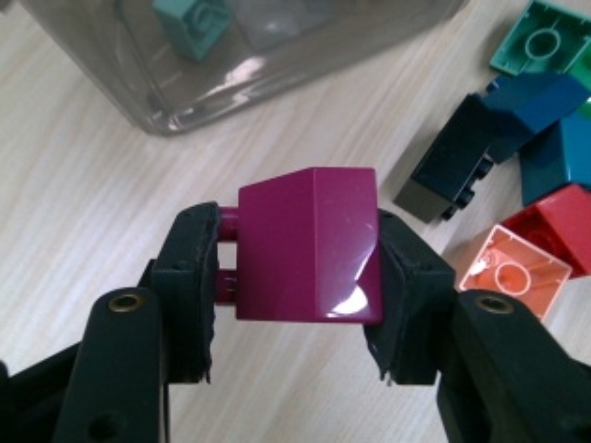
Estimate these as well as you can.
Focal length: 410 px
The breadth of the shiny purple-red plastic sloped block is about 3.5 cm.
